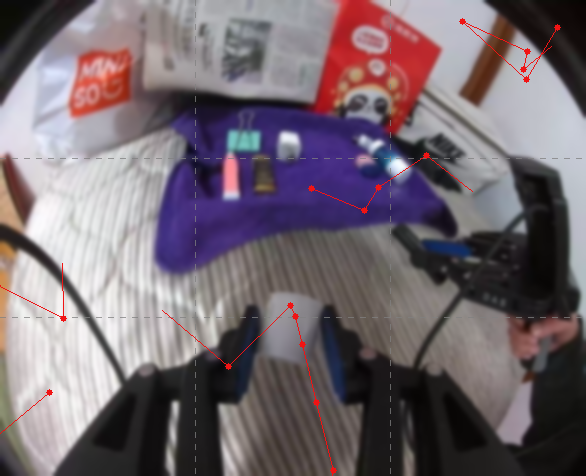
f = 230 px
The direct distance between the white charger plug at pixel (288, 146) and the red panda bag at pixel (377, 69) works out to 24 cm.
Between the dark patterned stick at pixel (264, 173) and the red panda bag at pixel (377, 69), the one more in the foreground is the dark patterned stick.
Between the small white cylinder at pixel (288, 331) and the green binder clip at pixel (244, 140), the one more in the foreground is the small white cylinder.
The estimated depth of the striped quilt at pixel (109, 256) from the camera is 15 cm.
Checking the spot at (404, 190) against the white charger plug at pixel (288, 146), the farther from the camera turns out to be the spot at (404, 190).
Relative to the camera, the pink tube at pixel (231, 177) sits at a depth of 21 cm.
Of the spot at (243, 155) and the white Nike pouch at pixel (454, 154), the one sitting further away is the white Nike pouch at pixel (454, 154).
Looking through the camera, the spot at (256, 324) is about 10 cm away.
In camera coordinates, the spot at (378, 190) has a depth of 29 cm.
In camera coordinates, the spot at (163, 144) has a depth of 25 cm.
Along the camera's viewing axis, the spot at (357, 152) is 34 cm out.
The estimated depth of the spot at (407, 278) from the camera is 22 cm.
